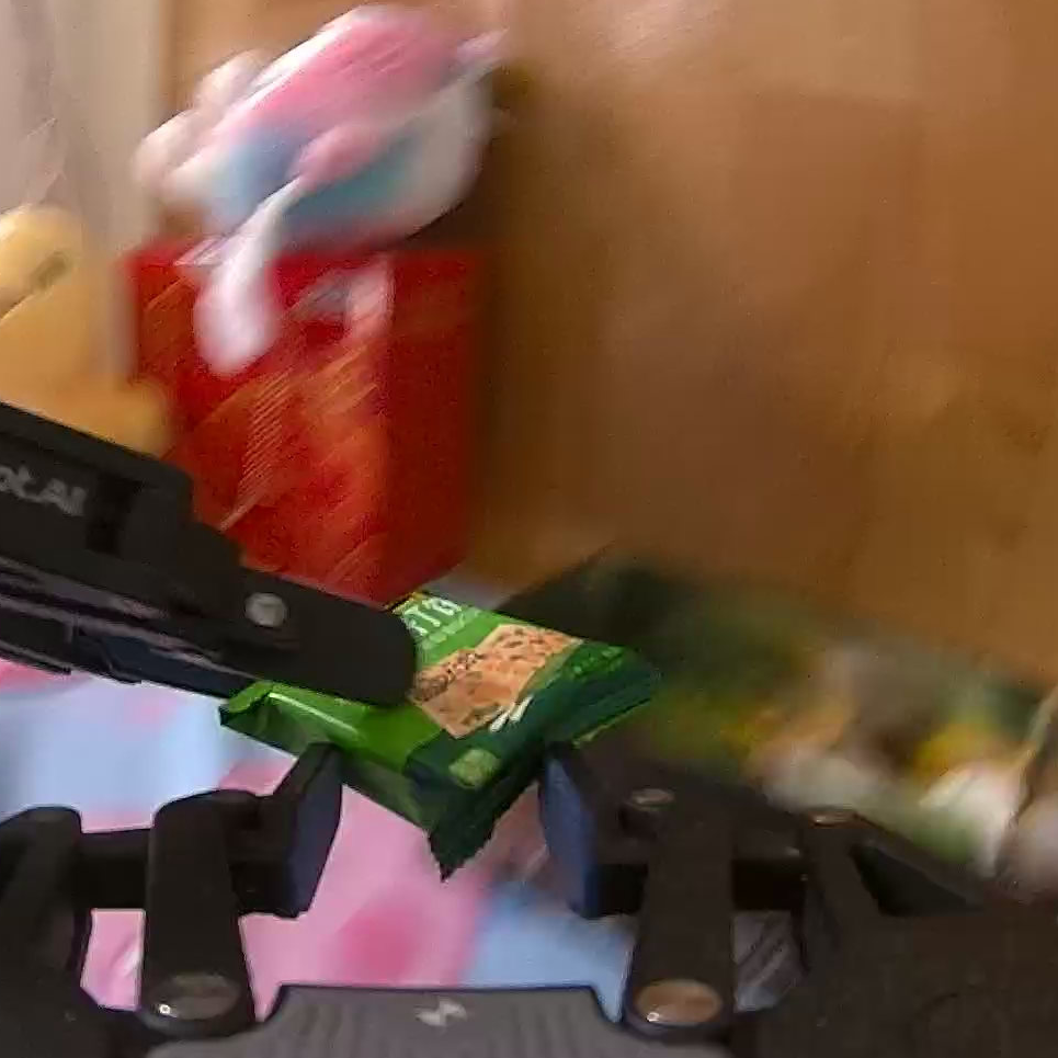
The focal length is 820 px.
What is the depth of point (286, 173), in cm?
37.1
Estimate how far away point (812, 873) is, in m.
0.076
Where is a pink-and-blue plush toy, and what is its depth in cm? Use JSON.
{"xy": [356, 138], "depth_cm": 35.9}
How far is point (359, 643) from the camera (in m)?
0.130
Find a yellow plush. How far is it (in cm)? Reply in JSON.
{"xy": [15, 327], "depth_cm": 39.9}
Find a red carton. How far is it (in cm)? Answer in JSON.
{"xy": [332, 455], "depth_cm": 44.3}
